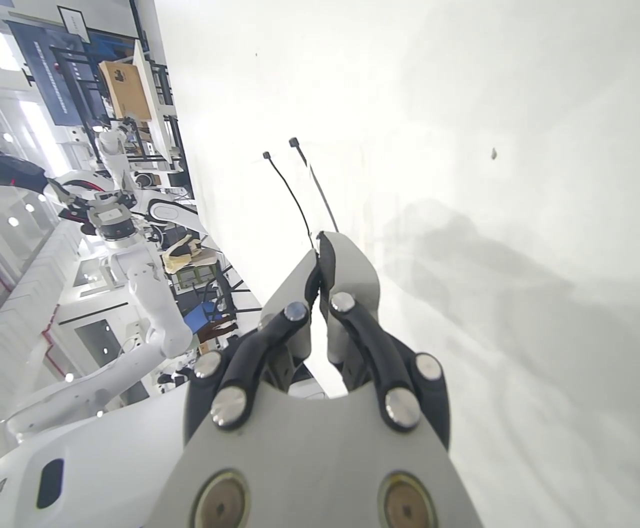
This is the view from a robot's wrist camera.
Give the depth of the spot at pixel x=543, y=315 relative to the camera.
9.6 cm
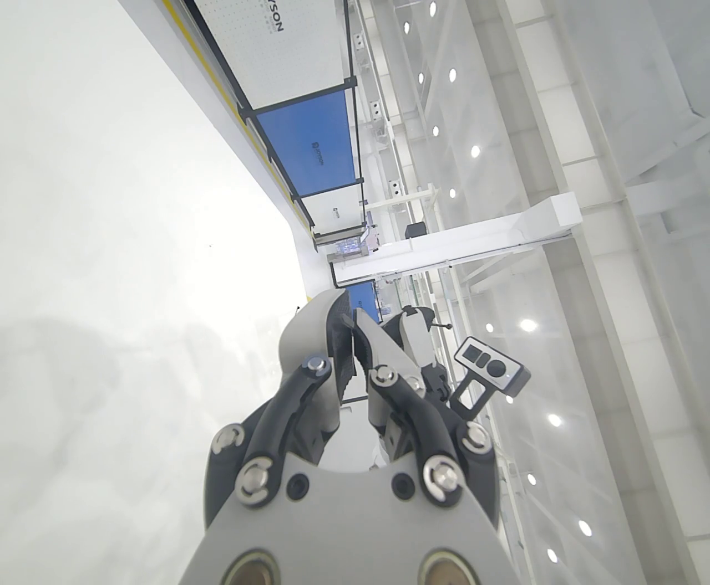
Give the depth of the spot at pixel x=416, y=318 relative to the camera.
19.8 cm
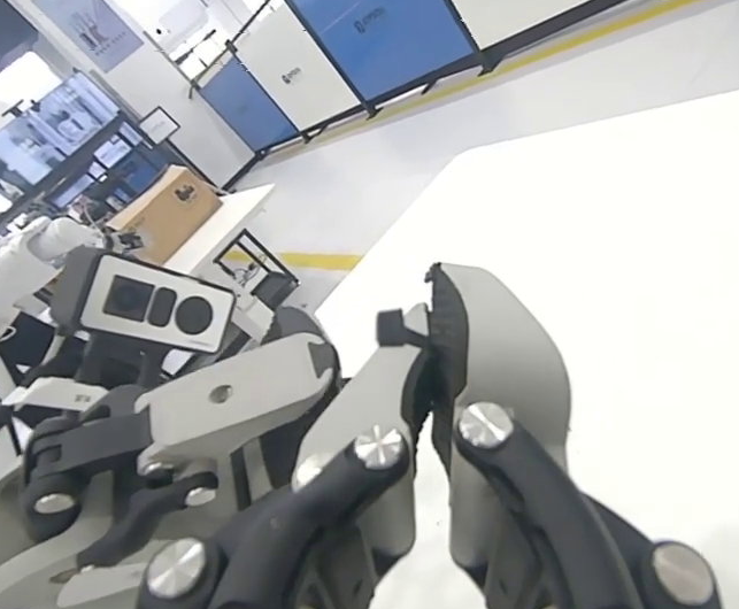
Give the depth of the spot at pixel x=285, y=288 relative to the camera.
241.4 cm
